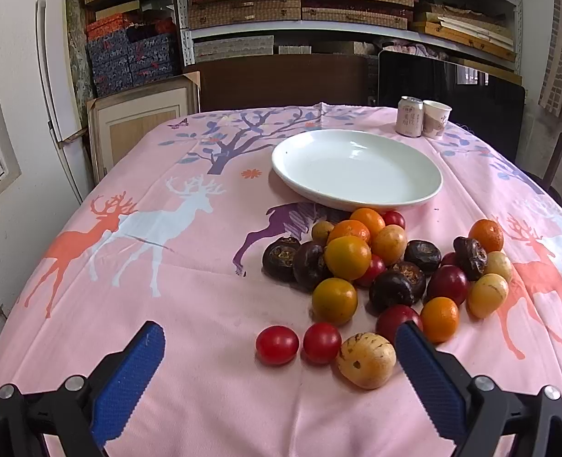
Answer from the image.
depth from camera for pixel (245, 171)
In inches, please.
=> The camera is 17.6 inches from pixel (245, 171).
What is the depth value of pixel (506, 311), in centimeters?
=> It's 20.4 centimeters away.
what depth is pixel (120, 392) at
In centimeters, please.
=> Around 6.7 centimeters.
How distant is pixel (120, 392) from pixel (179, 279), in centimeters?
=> It's about 20.2 centimeters.
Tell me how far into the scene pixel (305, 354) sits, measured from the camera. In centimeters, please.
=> Depth: 18.9 centimeters.
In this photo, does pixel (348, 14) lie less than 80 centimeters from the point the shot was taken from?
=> no
